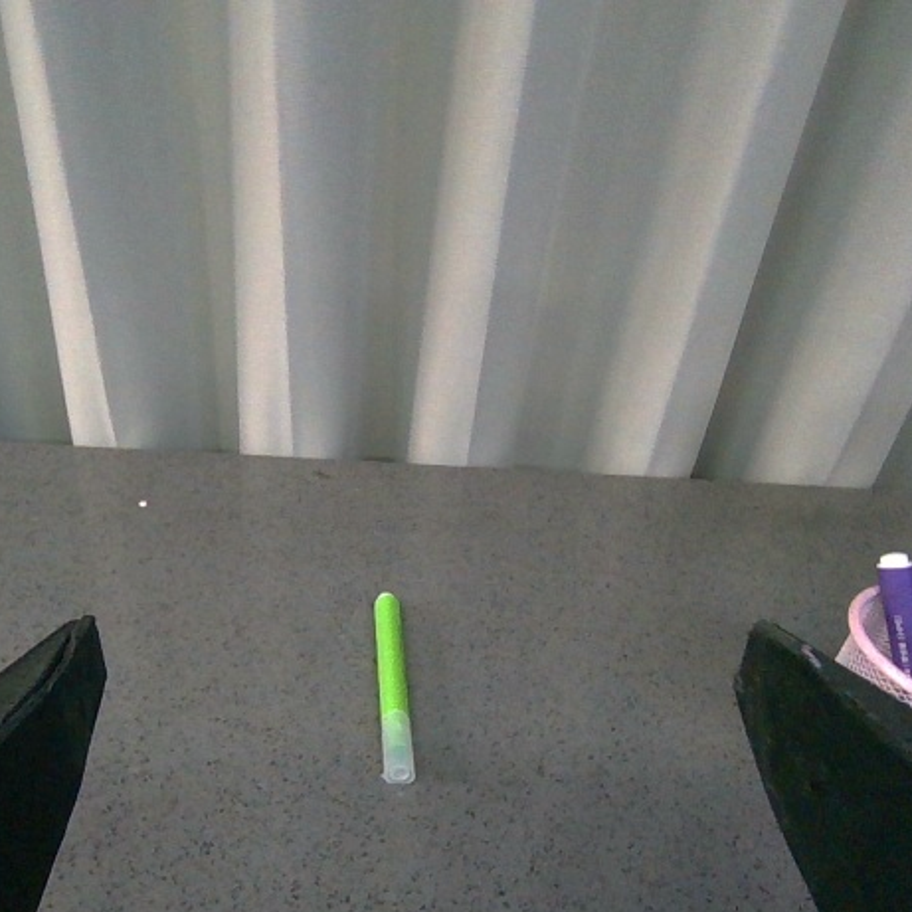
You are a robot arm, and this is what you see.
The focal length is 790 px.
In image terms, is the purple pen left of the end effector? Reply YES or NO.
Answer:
NO
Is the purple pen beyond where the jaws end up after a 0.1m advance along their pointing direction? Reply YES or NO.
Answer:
YES
